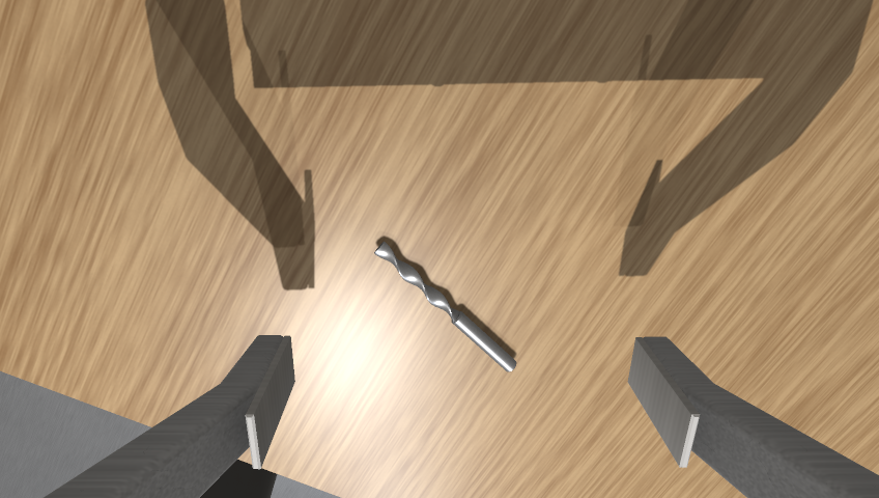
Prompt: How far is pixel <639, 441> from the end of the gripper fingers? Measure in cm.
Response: Around 8.4cm

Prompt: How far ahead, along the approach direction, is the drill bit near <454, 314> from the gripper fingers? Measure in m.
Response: Around 0.021m

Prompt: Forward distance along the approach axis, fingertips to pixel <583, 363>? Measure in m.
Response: Around 0.026m

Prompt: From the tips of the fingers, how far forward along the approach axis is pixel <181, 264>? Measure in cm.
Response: Around 2.1cm

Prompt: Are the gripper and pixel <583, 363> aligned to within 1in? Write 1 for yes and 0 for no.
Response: 0

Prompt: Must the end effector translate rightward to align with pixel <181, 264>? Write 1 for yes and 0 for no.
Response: 0

